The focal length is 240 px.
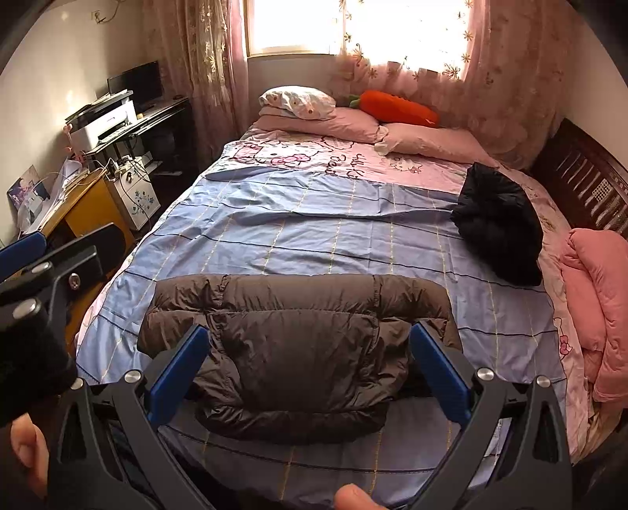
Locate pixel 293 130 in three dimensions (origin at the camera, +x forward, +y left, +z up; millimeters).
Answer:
(1147, 94, 653)

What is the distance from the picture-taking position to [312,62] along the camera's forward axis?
3.717 feet

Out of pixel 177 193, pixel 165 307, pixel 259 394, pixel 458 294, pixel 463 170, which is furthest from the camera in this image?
pixel 177 193

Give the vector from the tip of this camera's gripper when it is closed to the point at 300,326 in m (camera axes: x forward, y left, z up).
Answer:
(0.215, 0.018, -0.069)

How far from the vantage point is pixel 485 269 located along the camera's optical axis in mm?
584

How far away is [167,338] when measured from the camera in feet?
1.084

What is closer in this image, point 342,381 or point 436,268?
point 342,381

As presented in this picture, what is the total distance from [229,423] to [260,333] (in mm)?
148

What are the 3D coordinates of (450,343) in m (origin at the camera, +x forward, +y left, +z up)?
(0.347, -0.242, -0.154)

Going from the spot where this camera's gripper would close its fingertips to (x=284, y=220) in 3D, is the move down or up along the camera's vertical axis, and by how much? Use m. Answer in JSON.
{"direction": "up", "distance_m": 0.136}

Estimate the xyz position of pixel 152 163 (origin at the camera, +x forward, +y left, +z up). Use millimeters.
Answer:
(1513, 1274, 734)

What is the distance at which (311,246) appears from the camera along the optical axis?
0.623 metres

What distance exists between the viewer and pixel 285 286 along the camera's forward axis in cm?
40.2

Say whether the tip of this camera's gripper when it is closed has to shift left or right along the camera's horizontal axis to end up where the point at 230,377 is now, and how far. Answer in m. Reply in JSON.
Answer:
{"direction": "left", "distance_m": 0.117}

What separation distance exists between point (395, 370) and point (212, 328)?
0.299m

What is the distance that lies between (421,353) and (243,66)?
5.663 ft

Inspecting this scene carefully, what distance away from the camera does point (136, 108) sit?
1.167 m

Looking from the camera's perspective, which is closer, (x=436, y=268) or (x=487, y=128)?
(x=436, y=268)

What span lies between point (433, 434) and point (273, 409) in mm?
317

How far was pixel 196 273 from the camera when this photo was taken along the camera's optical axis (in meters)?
0.557

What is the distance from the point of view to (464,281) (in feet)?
1.830

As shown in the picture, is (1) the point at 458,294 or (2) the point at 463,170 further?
(2) the point at 463,170

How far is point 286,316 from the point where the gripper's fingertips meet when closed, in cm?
23.8

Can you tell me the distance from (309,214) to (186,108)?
1.471 meters

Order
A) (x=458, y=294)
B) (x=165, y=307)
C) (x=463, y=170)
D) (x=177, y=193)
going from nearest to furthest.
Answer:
(x=165, y=307)
(x=458, y=294)
(x=463, y=170)
(x=177, y=193)

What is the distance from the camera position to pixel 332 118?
1.109 metres

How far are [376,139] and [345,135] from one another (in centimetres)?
16.2
